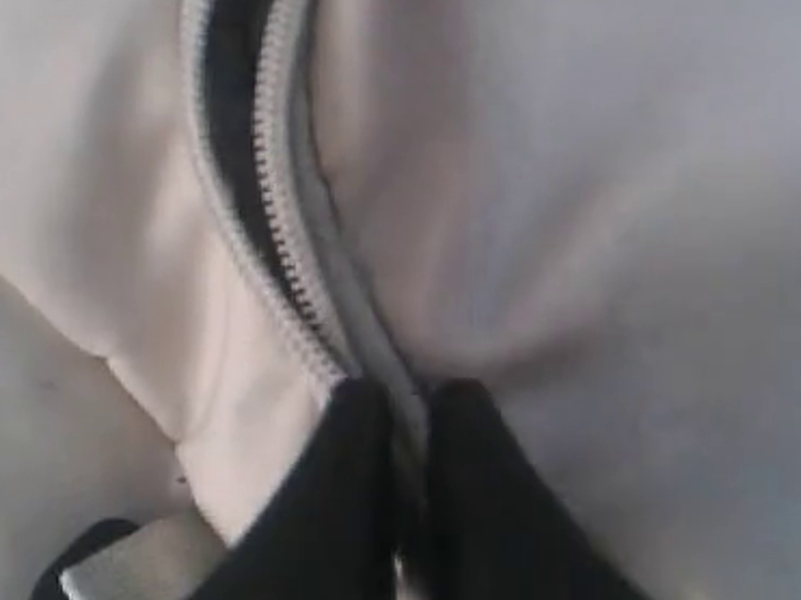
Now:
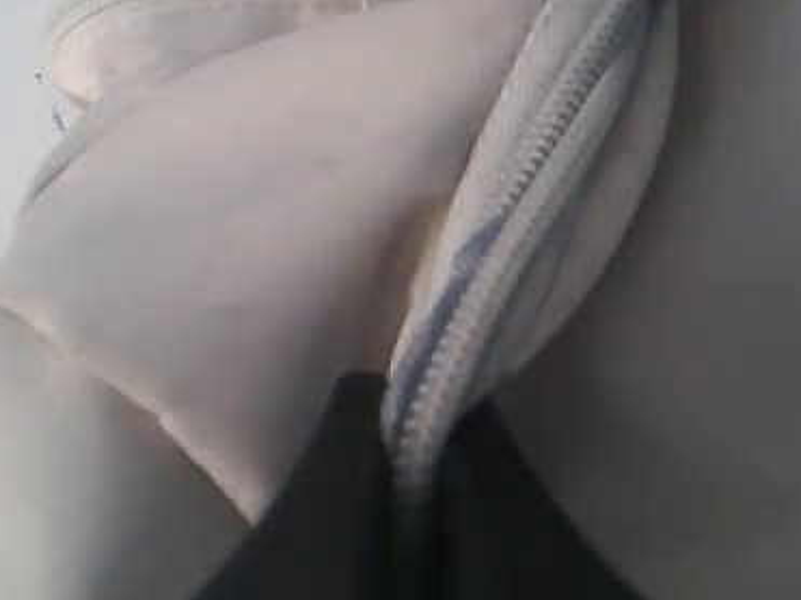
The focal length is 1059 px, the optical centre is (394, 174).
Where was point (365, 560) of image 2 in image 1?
on the gripper
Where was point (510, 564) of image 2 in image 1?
on the gripper
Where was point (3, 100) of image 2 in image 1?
out of view
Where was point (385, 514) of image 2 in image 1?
on the gripper
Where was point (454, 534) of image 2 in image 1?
on the gripper
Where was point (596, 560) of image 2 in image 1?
on the gripper
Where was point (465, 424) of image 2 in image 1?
on the gripper
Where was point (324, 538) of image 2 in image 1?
on the gripper
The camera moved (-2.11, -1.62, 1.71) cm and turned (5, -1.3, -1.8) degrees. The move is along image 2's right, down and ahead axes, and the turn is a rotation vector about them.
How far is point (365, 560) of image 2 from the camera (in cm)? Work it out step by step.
Match in image 1: it moves with the camera, so can't triangulate
Depth: about 8.1 cm
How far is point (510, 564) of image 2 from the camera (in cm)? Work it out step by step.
Match in image 1: it moves with the camera, so can't triangulate
Depth: about 7.9 cm
